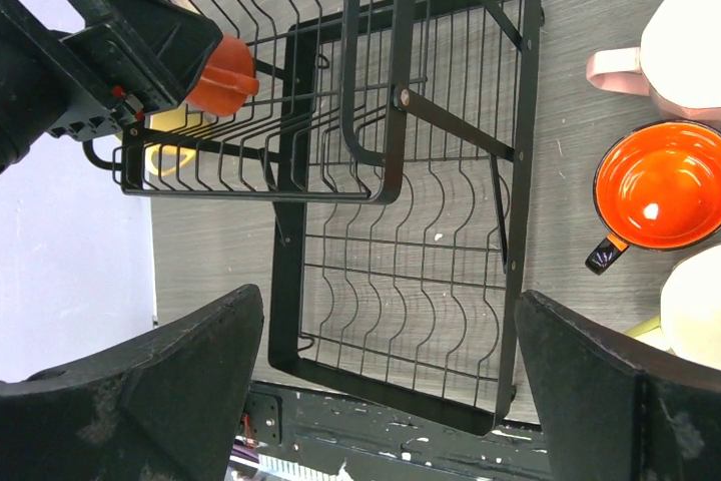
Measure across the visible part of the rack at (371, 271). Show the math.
Physical span ≈ 34.5 cm
Edges: (121, 187), (527, 219)
Apparent span = sqrt((527 - 121)^2 + (219 - 187)^2) = 407 px
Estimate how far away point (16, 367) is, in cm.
68.9
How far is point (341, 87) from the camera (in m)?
0.195
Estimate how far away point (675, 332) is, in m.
0.266
